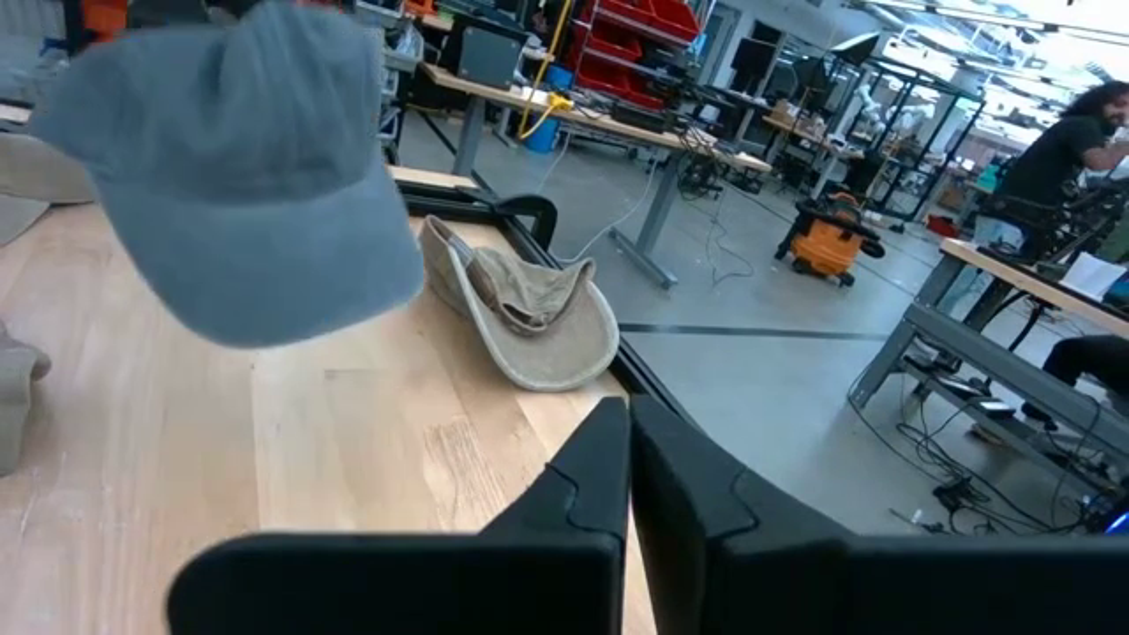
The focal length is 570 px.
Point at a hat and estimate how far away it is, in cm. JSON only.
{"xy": [538, 309], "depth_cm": 56.0}
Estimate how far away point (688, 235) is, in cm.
398.4
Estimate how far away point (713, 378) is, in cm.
239.0
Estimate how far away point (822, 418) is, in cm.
239.6
